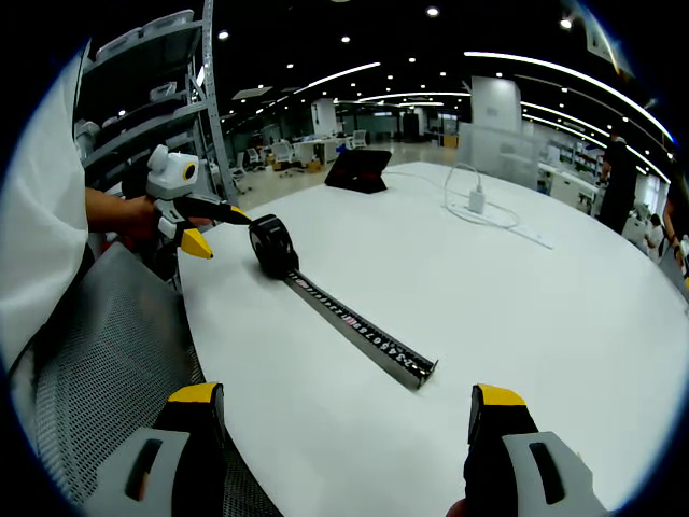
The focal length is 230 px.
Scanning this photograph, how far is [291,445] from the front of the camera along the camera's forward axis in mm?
140

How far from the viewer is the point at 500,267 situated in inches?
11.33

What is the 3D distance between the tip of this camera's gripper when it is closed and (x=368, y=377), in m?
0.07

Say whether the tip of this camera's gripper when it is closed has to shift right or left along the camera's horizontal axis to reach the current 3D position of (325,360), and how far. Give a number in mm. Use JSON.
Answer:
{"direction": "left", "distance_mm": 24}

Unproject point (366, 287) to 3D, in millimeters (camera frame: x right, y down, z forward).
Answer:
(24, 17, 282)

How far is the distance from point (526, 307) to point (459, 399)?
161 millimetres

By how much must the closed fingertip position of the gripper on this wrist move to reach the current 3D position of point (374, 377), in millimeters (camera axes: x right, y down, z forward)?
(20, 31, 62)

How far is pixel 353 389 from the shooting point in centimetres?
18.0

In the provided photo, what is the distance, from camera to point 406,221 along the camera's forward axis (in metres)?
0.42

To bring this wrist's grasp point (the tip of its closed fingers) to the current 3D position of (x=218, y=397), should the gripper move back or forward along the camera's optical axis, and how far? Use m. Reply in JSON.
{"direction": "back", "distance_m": 0.040}

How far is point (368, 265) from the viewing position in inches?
12.46

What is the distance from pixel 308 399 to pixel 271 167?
17.489 ft

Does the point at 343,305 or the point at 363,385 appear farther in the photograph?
the point at 343,305

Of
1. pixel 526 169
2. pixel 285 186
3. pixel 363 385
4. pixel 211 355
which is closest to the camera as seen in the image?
pixel 363 385

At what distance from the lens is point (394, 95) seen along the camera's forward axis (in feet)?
14.72

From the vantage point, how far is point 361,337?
0.709 feet

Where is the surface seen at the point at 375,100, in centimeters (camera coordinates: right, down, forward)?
(73.7, -452.8, 468.4)

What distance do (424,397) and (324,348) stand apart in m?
0.11

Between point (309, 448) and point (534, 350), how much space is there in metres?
0.24

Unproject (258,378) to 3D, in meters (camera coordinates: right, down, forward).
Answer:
(-0.084, 0.100, 0.191)

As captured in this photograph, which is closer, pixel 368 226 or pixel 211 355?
pixel 211 355

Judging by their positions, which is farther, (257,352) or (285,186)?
(285,186)

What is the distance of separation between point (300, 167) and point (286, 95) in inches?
101.02

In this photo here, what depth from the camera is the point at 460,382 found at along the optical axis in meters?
0.17

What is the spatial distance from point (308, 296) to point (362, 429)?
0.541 feet

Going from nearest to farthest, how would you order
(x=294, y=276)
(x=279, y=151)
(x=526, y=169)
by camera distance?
(x=294, y=276)
(x=526, y=169)
(x=279, y=151)

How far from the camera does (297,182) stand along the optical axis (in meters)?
3.37
